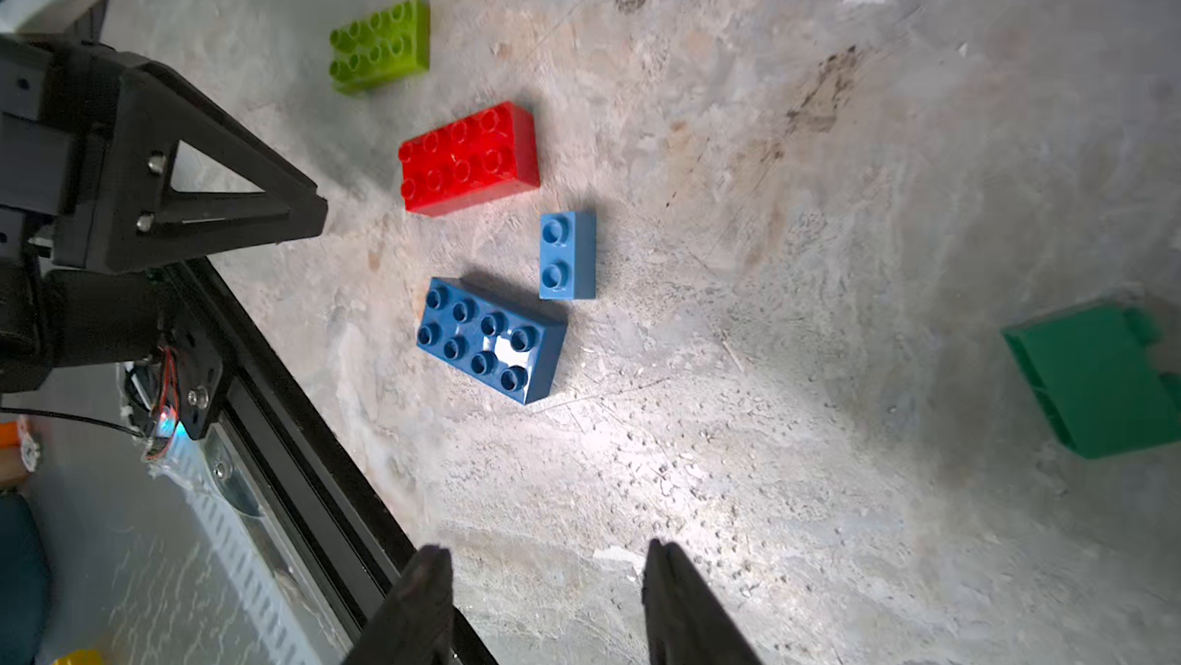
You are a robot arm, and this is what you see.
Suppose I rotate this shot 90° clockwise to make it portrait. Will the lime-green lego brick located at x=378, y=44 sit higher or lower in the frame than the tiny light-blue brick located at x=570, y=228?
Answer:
Higher.
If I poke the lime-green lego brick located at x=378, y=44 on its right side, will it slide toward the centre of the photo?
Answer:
No.
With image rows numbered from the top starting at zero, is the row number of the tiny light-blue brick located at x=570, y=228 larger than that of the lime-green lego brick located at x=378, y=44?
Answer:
Yes.
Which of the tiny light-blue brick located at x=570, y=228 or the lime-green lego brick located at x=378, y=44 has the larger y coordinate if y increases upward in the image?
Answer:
The lime-green lego brick.
